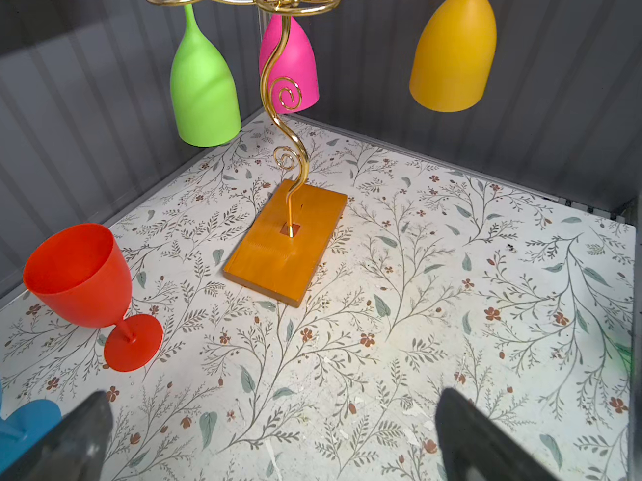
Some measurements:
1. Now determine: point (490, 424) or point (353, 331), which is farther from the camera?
point (353, 331)
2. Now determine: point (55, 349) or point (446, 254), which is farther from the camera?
point (446, 254)
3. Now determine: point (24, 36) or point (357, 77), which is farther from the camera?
point (357, 77)
